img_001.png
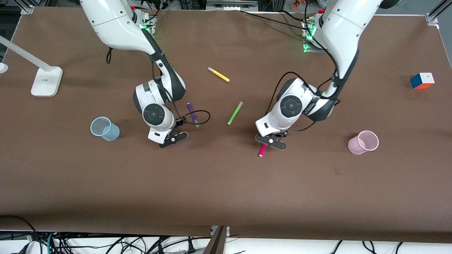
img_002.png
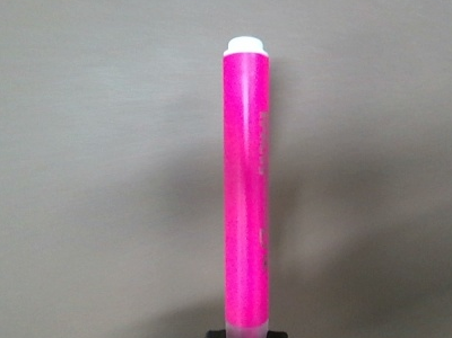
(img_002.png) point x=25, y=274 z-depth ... 20 cm
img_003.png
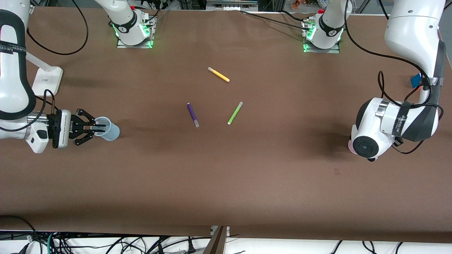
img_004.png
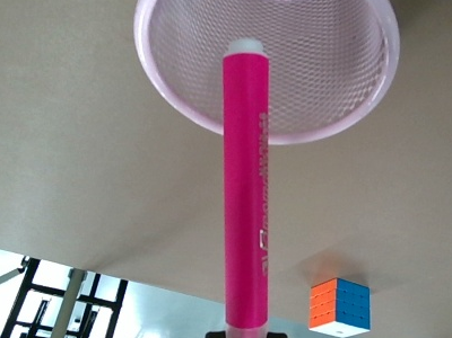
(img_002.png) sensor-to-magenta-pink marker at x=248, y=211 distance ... 14 cm
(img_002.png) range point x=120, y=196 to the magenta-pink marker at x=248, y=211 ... 8 cm
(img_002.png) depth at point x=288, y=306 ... 19 cm
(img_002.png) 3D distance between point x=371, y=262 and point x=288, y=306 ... 4 cm
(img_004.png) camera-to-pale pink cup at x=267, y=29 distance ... 21 cm
